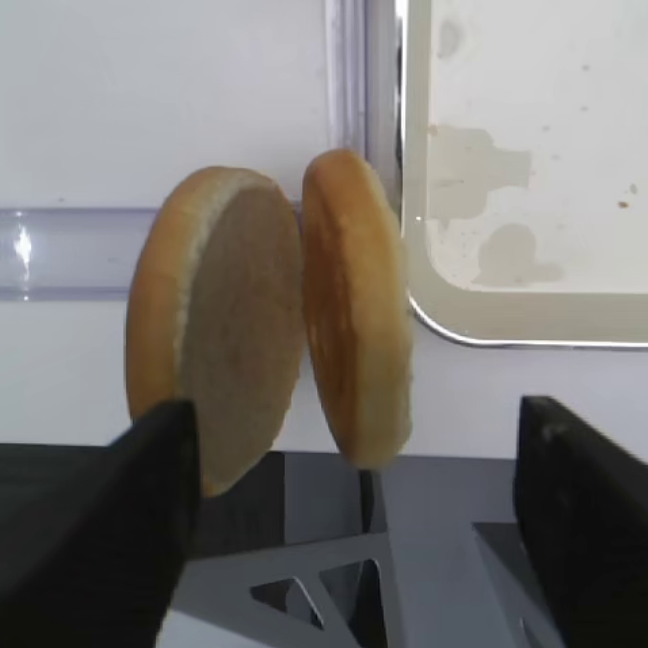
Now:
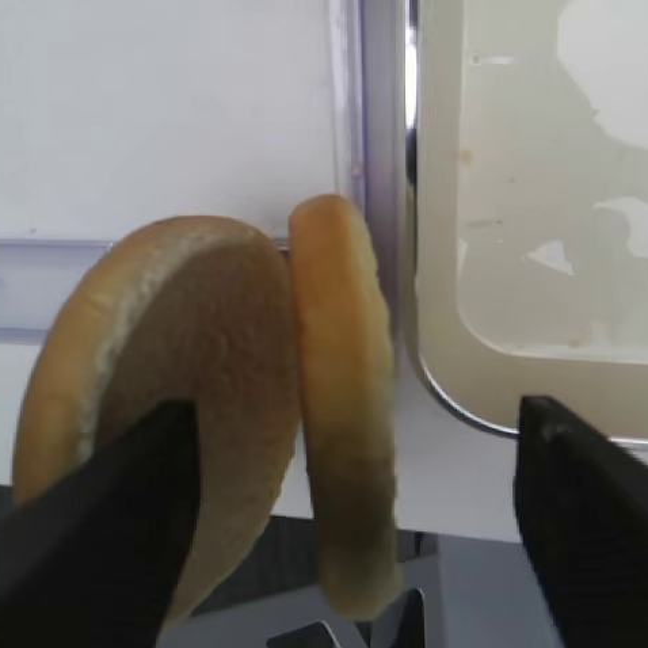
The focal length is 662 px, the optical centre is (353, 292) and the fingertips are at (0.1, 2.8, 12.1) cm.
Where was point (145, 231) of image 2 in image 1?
[205, 170]
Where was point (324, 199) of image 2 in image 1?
[339, 151]
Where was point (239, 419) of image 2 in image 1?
[262, 335]
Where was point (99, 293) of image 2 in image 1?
[184, 206]
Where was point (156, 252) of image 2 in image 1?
[218, 183]
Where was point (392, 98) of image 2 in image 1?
[373, 88]
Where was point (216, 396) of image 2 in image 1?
[249, 313]
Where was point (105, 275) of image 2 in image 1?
[186, 195]
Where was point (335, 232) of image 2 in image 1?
[355, 169]
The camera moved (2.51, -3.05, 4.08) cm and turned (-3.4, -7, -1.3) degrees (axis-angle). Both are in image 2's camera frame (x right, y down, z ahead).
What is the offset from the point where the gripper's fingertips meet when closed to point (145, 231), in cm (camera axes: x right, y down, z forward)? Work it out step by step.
Match in image 1: (205, 170)
Lens distortion: small
Corrected for the turn = (205, 170) rotated by (3.4, 7, 1.3) degrees = (290, 129)
Shift in x = 290 - 145 = 145 px
Pixels from centre = 290 - 353 = -63 px
Depth = (focal length × move right - pixels from centre × move ahead) / shift = (662 × 2.51 - (-63) × 4.08) / 145 = (1661.62 - (-257.04)) / 145 = 1918.66 / 145 = 13.2 cm
Right of the camera = (x - centre x) × depth / focal length = (145 - 353) × 13.2 / 662 = -4.1 cm
Down from the camera = (y - centre y) × depth / focal length = (231 - 292) × 13.2 / 662 = -1.2 cm
From the fingertips = (right, down, depth) - fingertips = (-4.1, -1.2, 13.2) - (0.1, 2.8, 12.1) = (-4.2, -4.0, 1.1) cm
Between the fingers? no
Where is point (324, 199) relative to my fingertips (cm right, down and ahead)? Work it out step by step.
Match in image 1: (339, 151)
Lens distortion: small
Corrected for the turn = (339, 151) rotated by (3.4, 7, 1.3) degrees = (424, 109)
Shift in x = 424 - 324 = 100 px
Pixels from centre = 424 - 353 = 71 px
Depth = (focal length × move right - pixels from centre × move ahead) / shift = (662 × 2.51 - 71 × 4.08) / 100 = (1661.62 - 289.68) / 100 = 1371.94 / 100 = 13.7 cm
Right of the camera = (x - centre x) × depth / focal length = (324 - 353) × 13.7 / 662 = -0.6 cm
Down from the camera = (y - centre y) × depth / focal length = (199 - 292) × 13.7 / 662 = -1.9 cm
From the fingertips = (right, down, depth) - fingertips = (-0.6, -1.9, 13.7) - (0.1, 2.8, 12.1) = (-0.7, -4.7, 1.6) cm
Between the fingers? no
